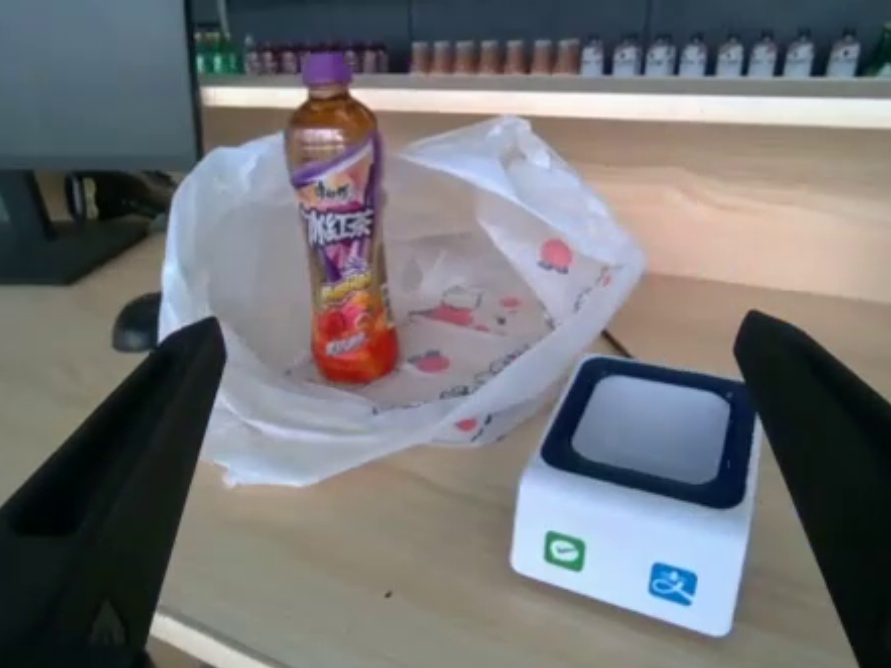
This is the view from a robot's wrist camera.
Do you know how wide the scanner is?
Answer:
From the image, the width of the scanner is estimated at 3.8 inches.
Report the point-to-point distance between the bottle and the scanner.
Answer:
The distance from the bottle to the scanner is 10.1 inches.
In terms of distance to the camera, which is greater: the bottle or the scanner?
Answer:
Of the bottle and the scanner, the more remote from the camera is the bottle.
